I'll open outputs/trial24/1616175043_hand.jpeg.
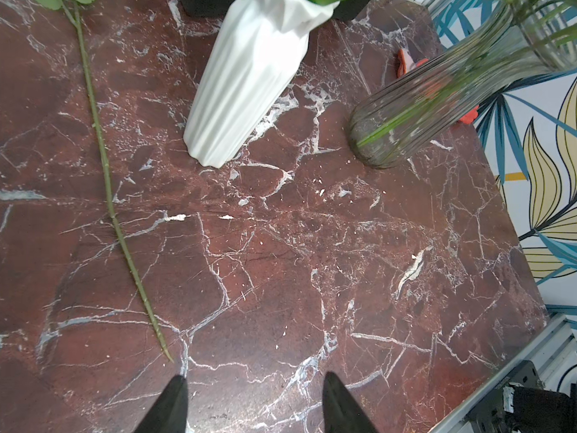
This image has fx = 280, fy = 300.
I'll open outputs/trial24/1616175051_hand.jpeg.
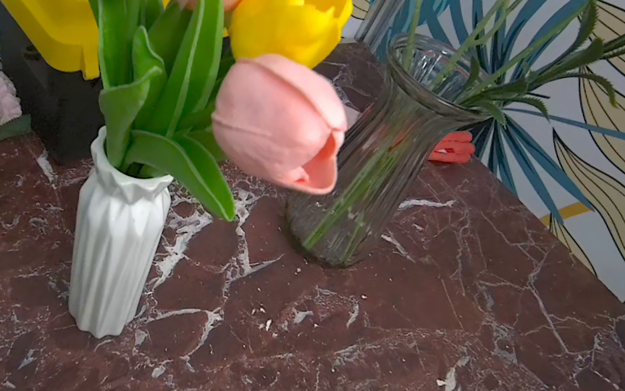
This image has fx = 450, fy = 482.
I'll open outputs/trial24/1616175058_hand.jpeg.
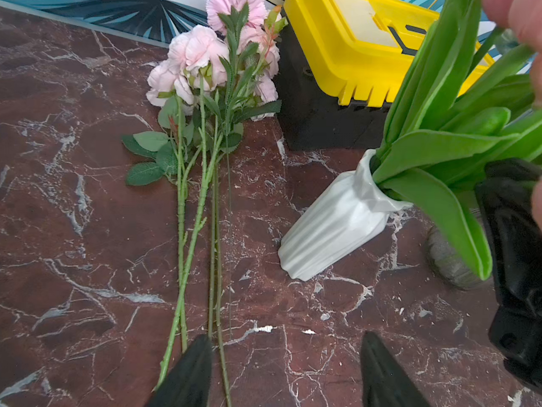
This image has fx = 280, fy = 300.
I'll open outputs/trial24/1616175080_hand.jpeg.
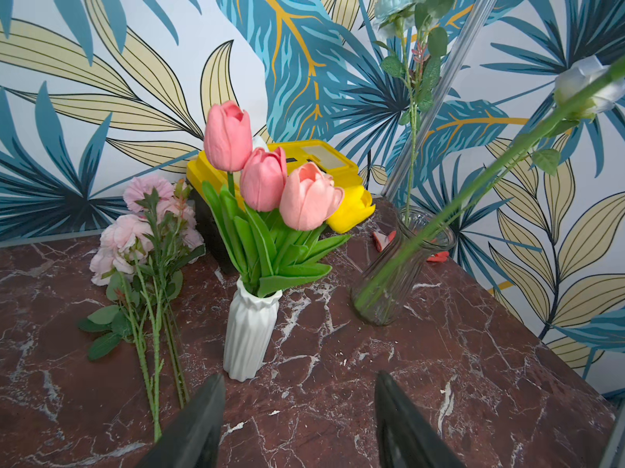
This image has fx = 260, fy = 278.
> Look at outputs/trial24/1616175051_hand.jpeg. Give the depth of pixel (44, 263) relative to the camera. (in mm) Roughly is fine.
361 mm
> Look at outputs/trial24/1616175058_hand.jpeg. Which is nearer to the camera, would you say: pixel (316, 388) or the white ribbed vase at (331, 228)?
the white ribbed vase at (331, 228)
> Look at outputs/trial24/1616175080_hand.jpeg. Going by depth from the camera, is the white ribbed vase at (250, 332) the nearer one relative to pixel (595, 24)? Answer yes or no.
yes
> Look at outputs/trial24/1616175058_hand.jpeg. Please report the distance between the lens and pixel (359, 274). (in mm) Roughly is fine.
392 mm
